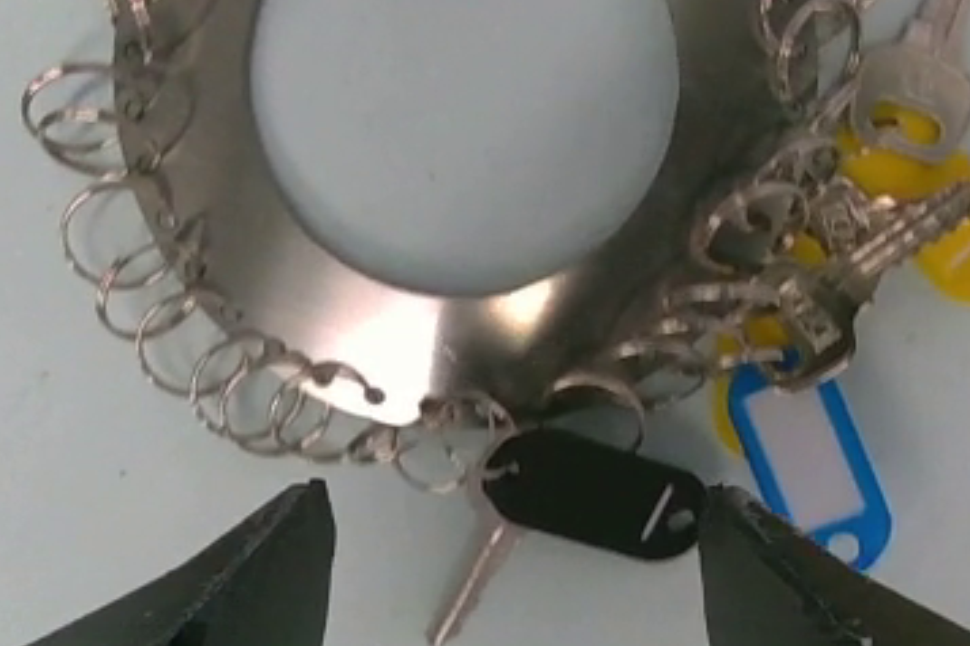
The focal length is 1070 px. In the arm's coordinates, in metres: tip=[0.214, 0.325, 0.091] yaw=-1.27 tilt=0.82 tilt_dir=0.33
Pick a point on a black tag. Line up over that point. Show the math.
Black tag: at (561, 484)
Where the gripper would land: (530, 447)
Offset right in the picture ≈ 0.006 m
Offset up in the picture ≈ -0.007 m
Picture right, in the arm's axes = (cos(yaw), sin(yaw)) = (cos(-1.27), sin(-1.27)) = (0.296, -0.955)
Picture up, in the arm's axes = (-sin(yaw), cos(yaw)) = (0.955, 0.296)
Move = offset right × picture right + offset up × picture up = 0.006 × (0.296, -0.955) + (-0.007) × (0.955, 0.296) = (-0.005, -0.008) m
New position = tip + move = (0.214, 0.325) + (-0.005, -0.008) = (0.209, 0.317) m
Length of the move = √((-0.005)² + (-0.008)²) = 0.009 m
Lined up before moving (within 0.02 m)? 0.009 < 0.02, so yes
